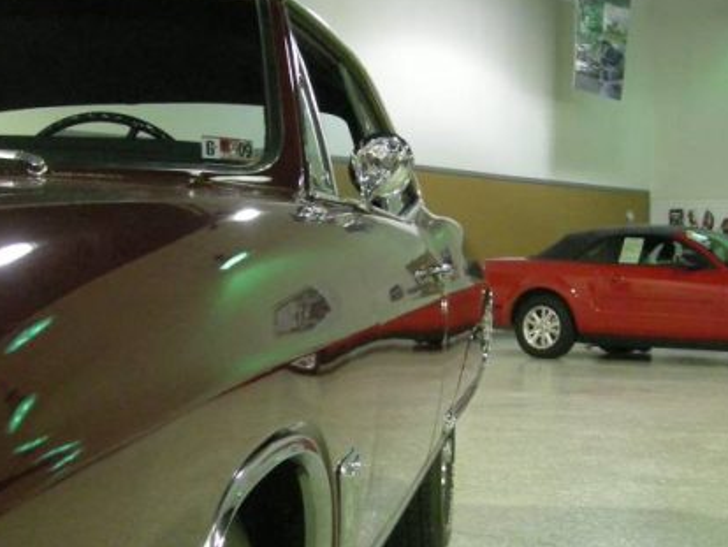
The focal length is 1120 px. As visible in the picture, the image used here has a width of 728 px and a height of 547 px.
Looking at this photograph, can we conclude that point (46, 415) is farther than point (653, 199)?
No

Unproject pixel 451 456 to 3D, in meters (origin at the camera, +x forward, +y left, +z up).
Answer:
(3.15, -0.25, -0.52)

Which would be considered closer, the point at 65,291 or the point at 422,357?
the point at 65,291

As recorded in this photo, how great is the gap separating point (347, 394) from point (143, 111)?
2.45ft

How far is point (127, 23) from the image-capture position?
1.90m

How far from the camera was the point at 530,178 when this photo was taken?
1303 cm

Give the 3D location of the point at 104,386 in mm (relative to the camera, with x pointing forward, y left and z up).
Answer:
(815, 191, -83)

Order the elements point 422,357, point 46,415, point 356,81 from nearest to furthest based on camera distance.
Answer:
point 46,415 → point 422,357 → point 356,81

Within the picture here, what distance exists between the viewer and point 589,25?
13.3m

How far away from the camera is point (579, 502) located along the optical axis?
392 cm

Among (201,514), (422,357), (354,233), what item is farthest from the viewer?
(422,357)

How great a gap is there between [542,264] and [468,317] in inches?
270

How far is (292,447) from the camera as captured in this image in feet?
3.90

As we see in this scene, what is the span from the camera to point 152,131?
1937 millimetres

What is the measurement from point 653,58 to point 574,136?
2079mm

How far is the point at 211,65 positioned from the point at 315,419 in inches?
32.4

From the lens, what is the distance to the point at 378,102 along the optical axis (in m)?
2.88

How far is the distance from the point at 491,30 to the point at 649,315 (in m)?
4.53

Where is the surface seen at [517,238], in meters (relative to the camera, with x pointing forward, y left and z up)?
(12.73, -1.73, 0.39)

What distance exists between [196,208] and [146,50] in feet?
2.53

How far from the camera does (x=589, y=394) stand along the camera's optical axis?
7.14 m

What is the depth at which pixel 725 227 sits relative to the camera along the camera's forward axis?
14.5 meters

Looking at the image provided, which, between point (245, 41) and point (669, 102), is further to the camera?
point (669, 102)
